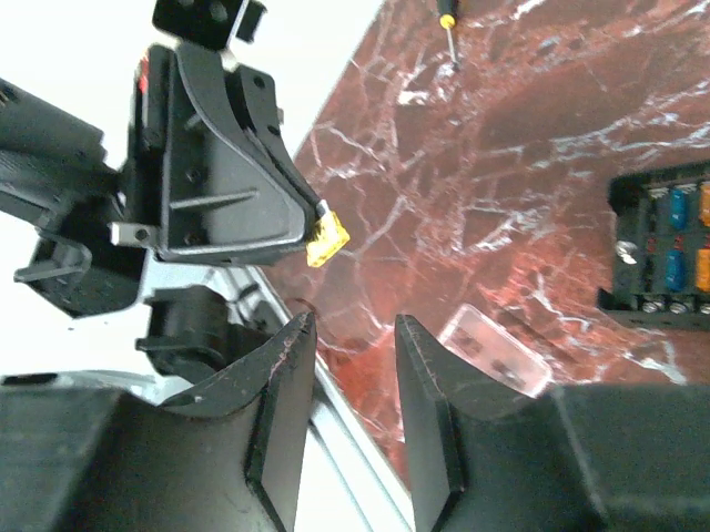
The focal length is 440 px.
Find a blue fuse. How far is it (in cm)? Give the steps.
Position in the image: (673, 263)
Endpoints: (675, 249), (675, 290)
Apparent size = 290 − 249 = 41 px
Physical size ≈ 2.1 cm
Distance = focal length × physical size / apparent size = 440 × 2.1 / 41 = 22.5 cm
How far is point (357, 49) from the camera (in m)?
0.638
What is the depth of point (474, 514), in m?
0.064
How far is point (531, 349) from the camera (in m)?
0.288
